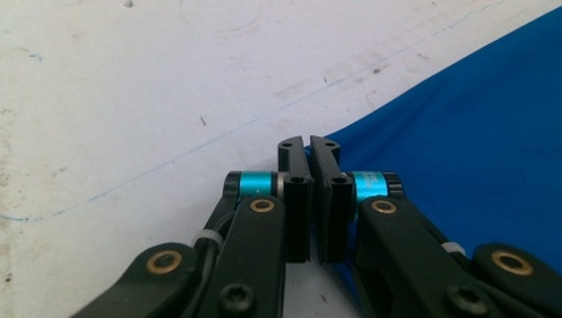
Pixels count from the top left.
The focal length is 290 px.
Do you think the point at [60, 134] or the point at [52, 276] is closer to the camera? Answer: The point at [52, 276].
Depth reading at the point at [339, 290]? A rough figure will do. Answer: Approx. 4 inches.
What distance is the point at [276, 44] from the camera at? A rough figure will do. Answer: Approx. 6 inches.
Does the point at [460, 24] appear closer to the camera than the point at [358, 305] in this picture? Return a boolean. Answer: False
